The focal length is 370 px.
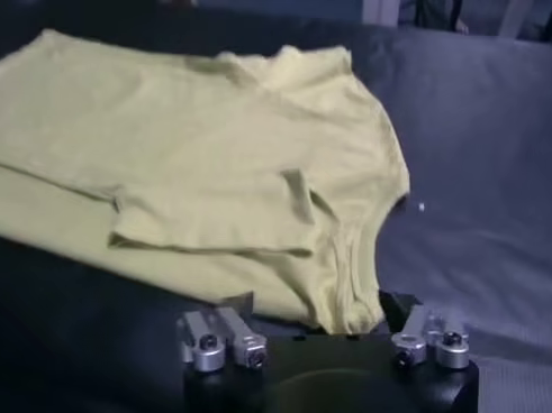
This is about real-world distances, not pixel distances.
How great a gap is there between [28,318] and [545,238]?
43.0 centimetres

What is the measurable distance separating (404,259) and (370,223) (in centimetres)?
4.2

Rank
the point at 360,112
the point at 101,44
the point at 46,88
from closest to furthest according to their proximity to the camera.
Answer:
1. the point at 360,112
2. the point at 46,88
3. the point at 101,44

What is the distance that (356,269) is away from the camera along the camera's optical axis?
0.945 feet

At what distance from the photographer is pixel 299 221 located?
0.32m

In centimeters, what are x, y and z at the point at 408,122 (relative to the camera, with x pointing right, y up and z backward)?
(15.5, 9.7, -42.3)

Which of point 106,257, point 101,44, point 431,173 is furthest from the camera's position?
point 101,44

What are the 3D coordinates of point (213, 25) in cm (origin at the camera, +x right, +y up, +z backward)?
(-10.6, 30.9, -64.2)

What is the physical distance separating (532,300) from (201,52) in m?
0.54

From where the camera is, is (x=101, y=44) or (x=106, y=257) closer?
(x=106, y=257)

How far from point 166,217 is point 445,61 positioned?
43.4cm

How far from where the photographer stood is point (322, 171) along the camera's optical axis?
14.55 inches

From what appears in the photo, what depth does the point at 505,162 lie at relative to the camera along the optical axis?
1.206 feet

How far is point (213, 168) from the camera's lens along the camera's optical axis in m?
0.39

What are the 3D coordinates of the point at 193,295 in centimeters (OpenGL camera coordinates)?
(-6.4, -7.0, -29.5)

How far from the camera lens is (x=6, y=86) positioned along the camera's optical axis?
525 millimetres

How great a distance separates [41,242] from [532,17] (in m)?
3.12

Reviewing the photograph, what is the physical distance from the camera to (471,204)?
1.098 feet

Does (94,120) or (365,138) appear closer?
(365,138)

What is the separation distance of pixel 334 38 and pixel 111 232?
446mm

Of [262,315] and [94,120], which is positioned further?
[94,120]

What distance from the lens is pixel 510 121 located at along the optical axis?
1.341 ft

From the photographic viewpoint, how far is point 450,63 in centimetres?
50.3
